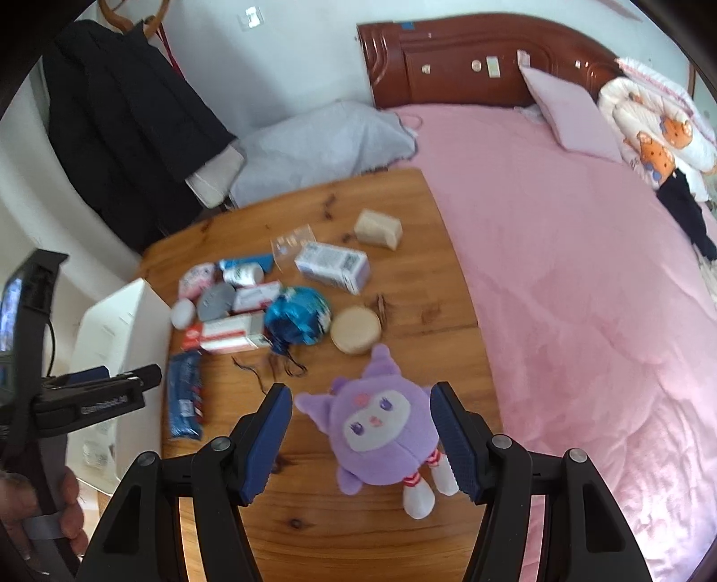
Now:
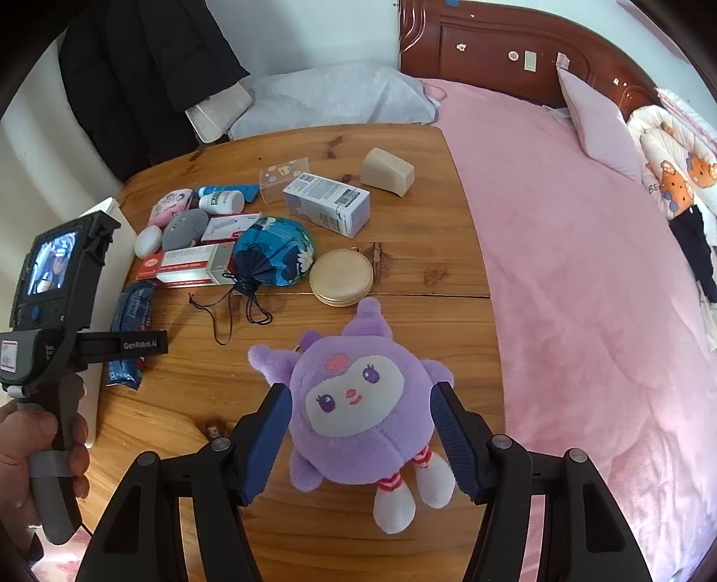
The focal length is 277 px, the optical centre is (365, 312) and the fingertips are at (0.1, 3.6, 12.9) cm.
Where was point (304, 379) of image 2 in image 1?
[340, 414]
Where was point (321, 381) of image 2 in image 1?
[351, 414]
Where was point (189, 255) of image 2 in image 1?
[227, 325]
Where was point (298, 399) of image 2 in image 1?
[337, 428]
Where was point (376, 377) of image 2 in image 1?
[389, 405]
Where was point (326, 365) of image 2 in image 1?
[353, 402]
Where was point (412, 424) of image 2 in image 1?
[421, 435]
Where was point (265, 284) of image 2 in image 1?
[296, 344]
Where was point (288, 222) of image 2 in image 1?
[305, 291]
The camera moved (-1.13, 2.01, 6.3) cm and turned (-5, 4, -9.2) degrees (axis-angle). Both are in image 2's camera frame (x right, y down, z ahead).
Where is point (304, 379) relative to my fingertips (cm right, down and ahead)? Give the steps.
Match in image 1: (340, 414)
Lens distortion: small
Without the rotation = (340, 414) rotated by (5, -4, 9.2) degrees = (307, 382)
Shift in x = 307 - 304 = 3 px, too small to triangulate
Depth ≈ 15.0 cm
Right of the camera ≈ -3.4 cm
Down from the camera ≈ 3.8 cm
Offset = (right, down, depth) - fingertips = (-3.4, 3.8, 15.0) - (0.1, 3.6, 12.9) = (-3.5, 0.2, 2.1) cm
Is that point where the fingertips would close? no
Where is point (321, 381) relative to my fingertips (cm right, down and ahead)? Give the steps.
Match in image 1: (351, 414)
Lens distortion: small
Without the rotation = (351, 414) rotated by (5, -4, 9.2) degrees = (318, 383)
Shift in x = 318 - 321 = -3 px, too small to triangulate
Depth ≈ 14.5 cm
Right of the camera ≈ -2.4 cm
Down from the camera ≈ 3.8 cm
Offset = (right, down, depth) - fingertips = (-2.4, 3.8, 14.5) - (0.1, 3.6, 12.9) = (-2.5, 0.2, 1.6) cm
Is that point where the fingertips would close? no
